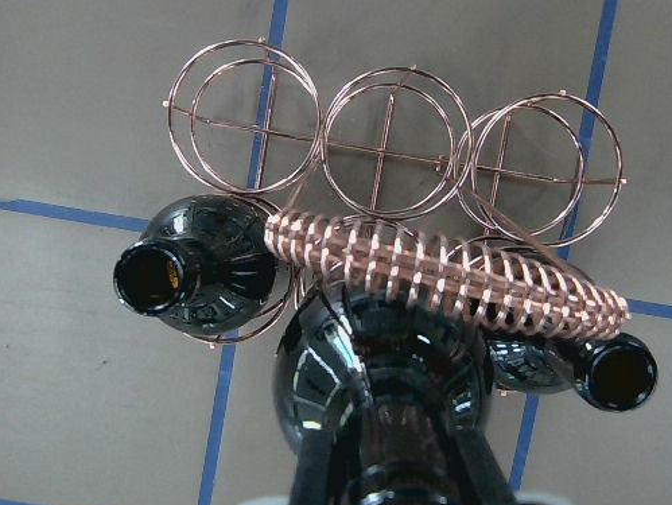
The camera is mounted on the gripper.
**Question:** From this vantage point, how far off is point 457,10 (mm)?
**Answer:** 448 millimeters.

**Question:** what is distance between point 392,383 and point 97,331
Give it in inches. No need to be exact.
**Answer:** 15 inches.

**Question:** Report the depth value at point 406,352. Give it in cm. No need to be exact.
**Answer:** 19 centimeters.

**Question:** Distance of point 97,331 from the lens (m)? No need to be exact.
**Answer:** 0.48 meters.

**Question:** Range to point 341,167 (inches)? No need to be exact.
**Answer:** 18 inches.

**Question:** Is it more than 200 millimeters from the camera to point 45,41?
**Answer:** Yep.

